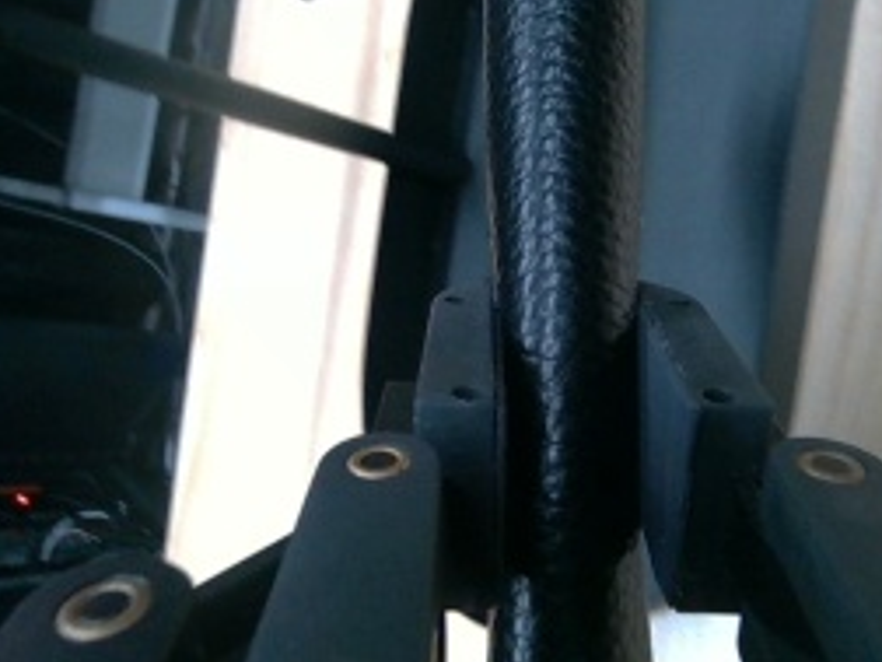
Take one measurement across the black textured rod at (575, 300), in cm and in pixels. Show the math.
Physical span: about 1.7 cm
Opposite edges: (494, 301), (631, 300)
Span in the image = sqrt((631 - 494)^2 + (301 - 300)^2) = 137 px
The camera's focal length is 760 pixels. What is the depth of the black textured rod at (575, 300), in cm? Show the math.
Distance = focal length * physical span / span in the image = 760 * 1.7 / 137 = 9.4 cm
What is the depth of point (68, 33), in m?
0.196
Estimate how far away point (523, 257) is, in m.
0.096
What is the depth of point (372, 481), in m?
0.070
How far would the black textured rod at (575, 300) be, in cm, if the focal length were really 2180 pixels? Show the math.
Distance = focal length * physical span / span in the image = 2180 * 1.7 / 137 = 27.1 cm
